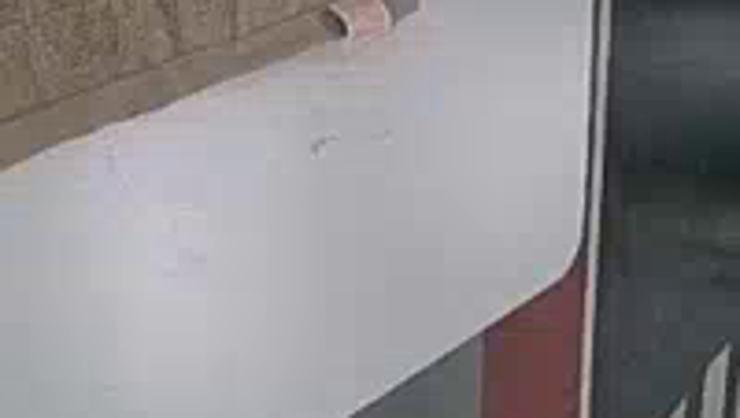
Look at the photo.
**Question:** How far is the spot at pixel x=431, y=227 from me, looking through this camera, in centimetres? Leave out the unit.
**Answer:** 44.7

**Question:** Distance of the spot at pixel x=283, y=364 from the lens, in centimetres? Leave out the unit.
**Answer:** 35.9

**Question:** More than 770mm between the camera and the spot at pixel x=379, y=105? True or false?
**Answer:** False

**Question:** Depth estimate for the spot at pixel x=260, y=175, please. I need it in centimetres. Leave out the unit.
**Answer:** 32.8

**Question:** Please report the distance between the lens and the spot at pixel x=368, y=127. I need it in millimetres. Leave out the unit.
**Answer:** 385

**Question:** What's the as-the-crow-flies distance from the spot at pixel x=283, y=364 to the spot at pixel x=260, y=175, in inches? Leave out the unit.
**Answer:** 3.4

